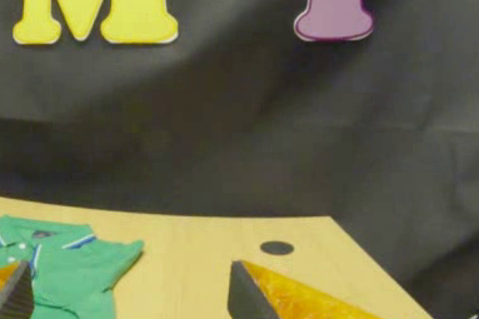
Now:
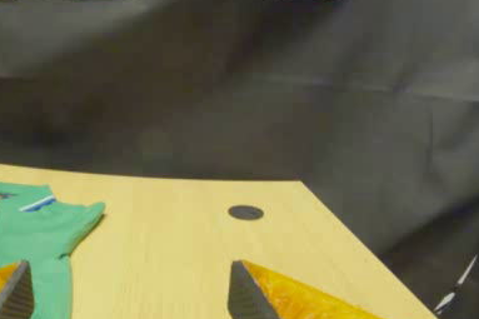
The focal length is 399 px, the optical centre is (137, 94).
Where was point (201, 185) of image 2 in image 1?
[236, 223]
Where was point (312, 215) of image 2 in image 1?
[340, 249]
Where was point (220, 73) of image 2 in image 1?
[253, 116]
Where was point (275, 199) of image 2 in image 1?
[306, 234]
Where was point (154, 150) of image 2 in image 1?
[190, 190]
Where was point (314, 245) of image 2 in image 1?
[341, 279]
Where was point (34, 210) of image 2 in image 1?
[76, 248]
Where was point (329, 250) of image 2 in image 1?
[355, 283]
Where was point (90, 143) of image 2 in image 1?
[129, 183]
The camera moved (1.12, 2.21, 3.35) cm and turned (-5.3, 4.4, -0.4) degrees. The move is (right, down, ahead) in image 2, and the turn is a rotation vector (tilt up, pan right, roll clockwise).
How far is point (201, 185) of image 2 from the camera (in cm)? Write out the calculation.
Same point in image 1: (236, 223)
Lens distortion: too large to triangulate
Estimated depth ≈ 67.3 cm
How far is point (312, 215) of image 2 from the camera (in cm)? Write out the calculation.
Same point in image 1: (340, 249)
Lens distortion: too large to triangulate
Estimated depth ≈ 54.3 cm
